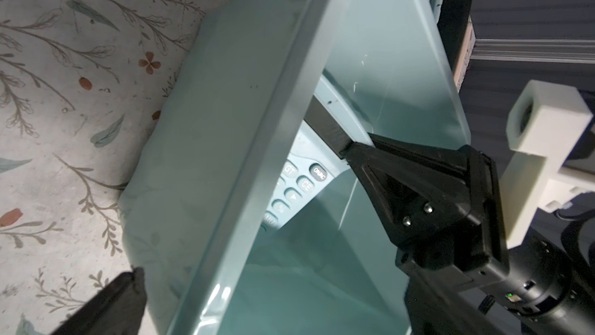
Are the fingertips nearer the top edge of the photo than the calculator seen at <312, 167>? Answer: no
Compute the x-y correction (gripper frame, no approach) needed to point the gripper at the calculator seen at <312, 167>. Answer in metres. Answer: 0.034 m to the right; 0.044 m down
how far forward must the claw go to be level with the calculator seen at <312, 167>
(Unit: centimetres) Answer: 12.9 cm
